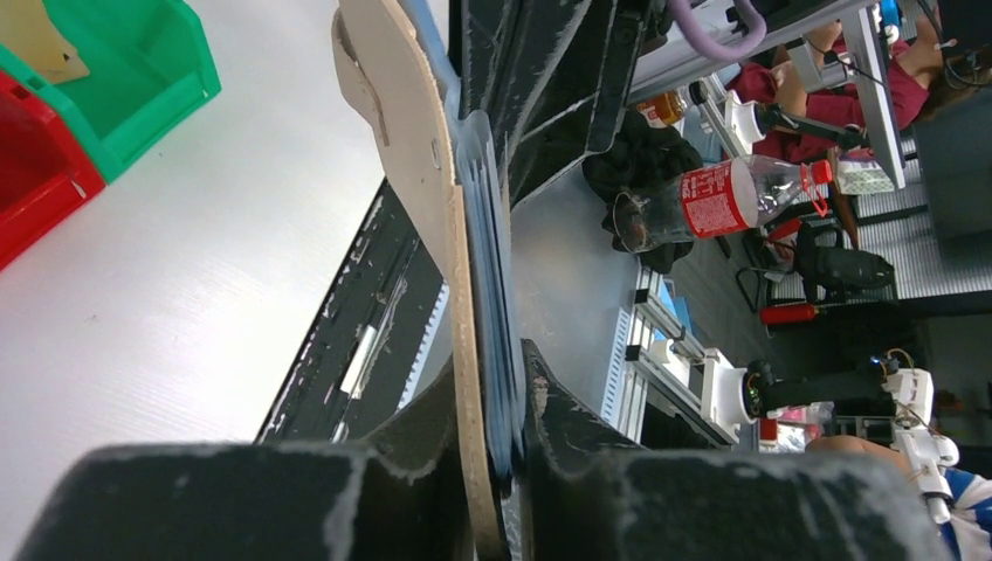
With respect to the gripper tips, the lateral displacement of the red bin at (49, 175) is 0.29 metres to the left.
Depth-wise, along the approach, the green bin at (139, 41) lies in front of the fingers by 0.30 metres.
Depth-wise, along the approach, the red bin at (49, 175) lies in front of the fingers by 0.18 metres.
Taken left-right from the claw, the green bin at (139, 41) is located 0.27 metres to the left.
